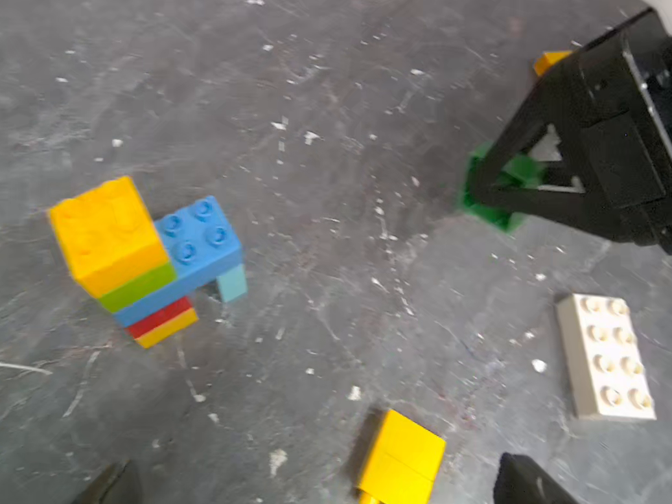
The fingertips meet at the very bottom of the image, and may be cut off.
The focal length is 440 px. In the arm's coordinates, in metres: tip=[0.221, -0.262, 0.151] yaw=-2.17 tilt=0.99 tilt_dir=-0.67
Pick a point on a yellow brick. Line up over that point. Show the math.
Yellow brick: pixel (402, 466)
Where the gripper would land: (290, 500)
Gap right in the picture: about 0.054 m
Gap up in the picture: about 0.014 m
Picture right, in the arm's axes = (cos(yaw), sin(yaw)) = (cos(-2.17), sin(-2.17)) = (-0.564, -0.826)
Picture up, in the arm's axes = (-sin(yaw), cos(yaw)) = (0.826, -0.564)
Move = gap right * picture right + gap up * picture up = 0.054 * (-0.564, -0.826) + 0.014 * (0.826, -0.564) = (-0.019, -0.052) m
Goal = tip + move = (0.221, -0.262) + (-0.019, -0.052) = (0.202, -0.314) m
Distance to move = sqrt((-0.019)^2 + (-0.052)^2) = 0.055 m
Already lined up (within 0.02 m)? 0.055 >= 0.02, so no
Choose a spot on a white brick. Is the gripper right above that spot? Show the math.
White brick: pixel (606, 367)
Where the gripper would land: (290, 500)
Gap right in the picture: about 0.172 m
Gap up in the picture: about 0.059 m
Picture right, in the arm's axes = (cos(yaw), sin(yaw)) = (cos(-2.17), sin(-2.17)) = (-0.564, -0.826)
Picture up, in the arm's axes = (-sin(yaw), cos(yaw)) = (0.826, -0.564)
Move = gap right * picture right + gap up * picture up = 0.172 * (-0.564, -0.826) + 0.059 * (0.826, -0.564) = (-0.048, -0.175) m
Goal = tip + move = (0.221, -0.262) + (-0.048, -0.175) = (0.173, -0.437) m
Distance to move = sqrt((-0.048)^2 + (-0.175)^2) = 0.181 m
Lined up (within 0.02 m)? 0.181 >= 0.02, so no
